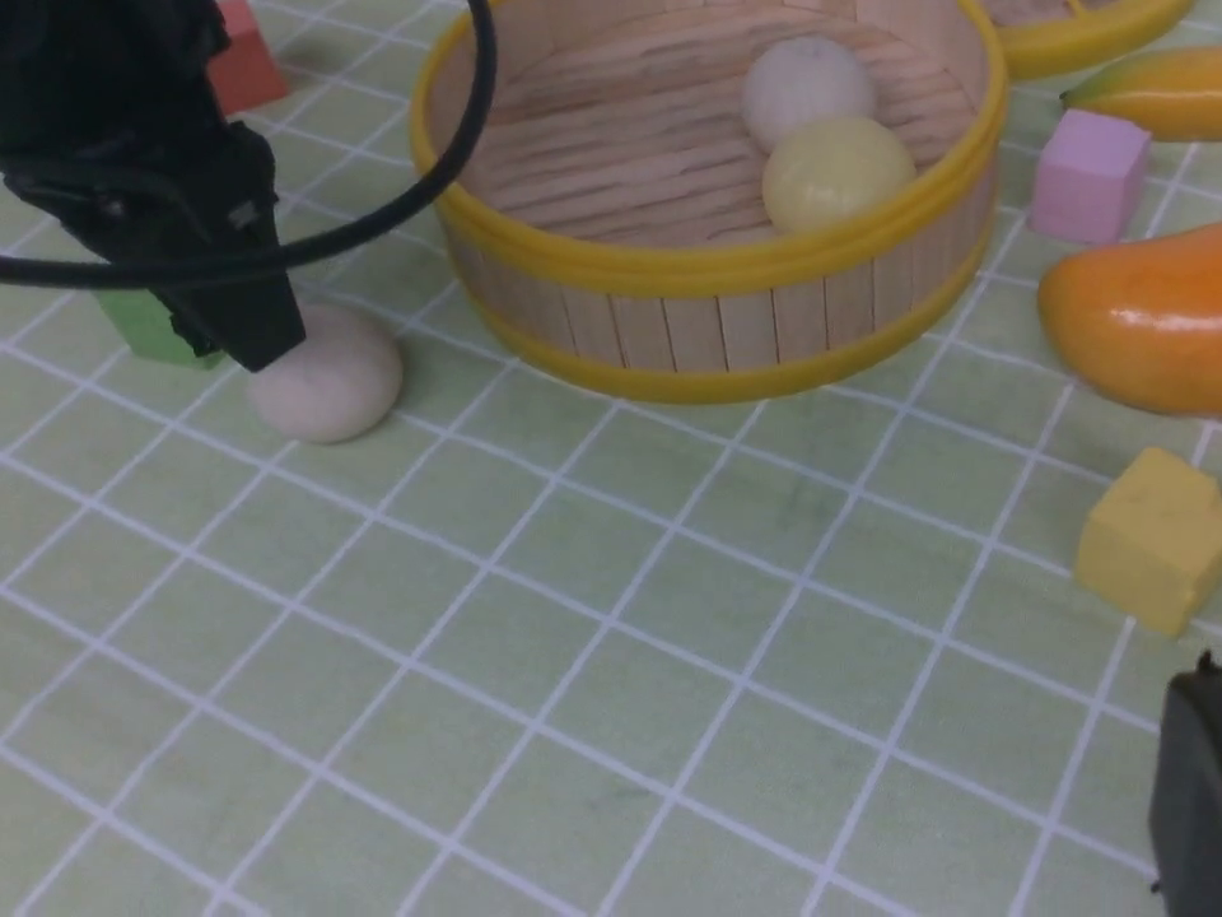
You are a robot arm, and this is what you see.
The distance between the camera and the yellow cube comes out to 13 in.
